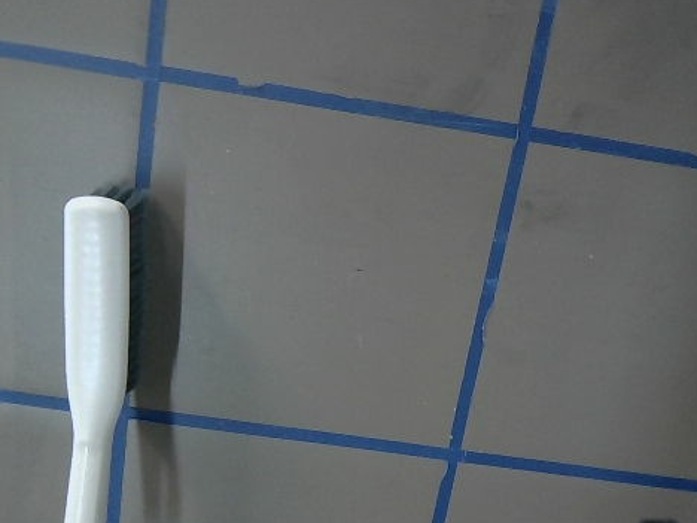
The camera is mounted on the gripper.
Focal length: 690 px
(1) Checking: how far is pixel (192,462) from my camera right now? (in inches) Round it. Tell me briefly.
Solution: The camera sees pixel (192,462) at a depth of 20 inches.
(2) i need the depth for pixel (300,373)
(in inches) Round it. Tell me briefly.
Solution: Pixel (300,373) lies at roughly 19 inches from the camera.
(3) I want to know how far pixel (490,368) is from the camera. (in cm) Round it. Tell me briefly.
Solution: From the viewpoint of this photo, pixel (490,368) is 49 centimeters away.
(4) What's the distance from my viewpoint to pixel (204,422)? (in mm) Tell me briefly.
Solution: Seen from the camera, pixel (204,422) lies at a depth of 502 millimeters.
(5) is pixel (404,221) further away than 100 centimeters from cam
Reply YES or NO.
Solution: NO
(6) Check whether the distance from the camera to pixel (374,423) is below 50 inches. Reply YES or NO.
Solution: YES
